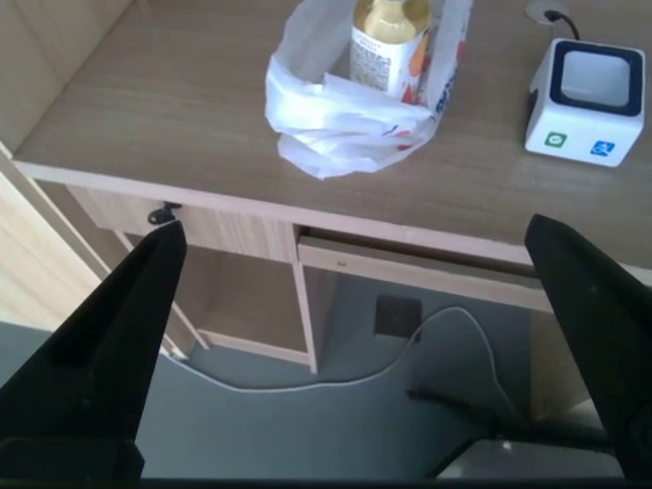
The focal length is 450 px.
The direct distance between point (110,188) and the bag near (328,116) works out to 261 mm.
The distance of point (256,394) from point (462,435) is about 486 mm.
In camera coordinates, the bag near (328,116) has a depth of 423 mm.
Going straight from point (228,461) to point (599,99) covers 968 mm.
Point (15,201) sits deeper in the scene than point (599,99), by 93 mm.
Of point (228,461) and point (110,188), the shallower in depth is point (110,188).
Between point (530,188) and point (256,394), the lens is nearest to point (530,188).
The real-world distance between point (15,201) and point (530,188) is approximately 608 mm.
